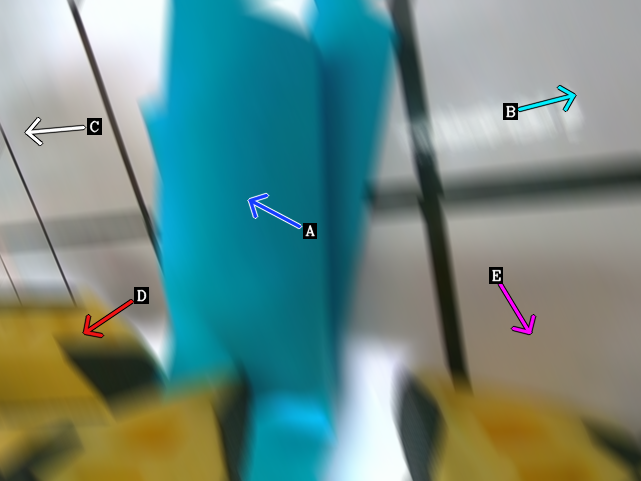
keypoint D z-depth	0.106 m
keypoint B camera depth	0.054 m
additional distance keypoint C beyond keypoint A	0.099 m
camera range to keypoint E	0.069 m
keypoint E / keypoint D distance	0.107 m
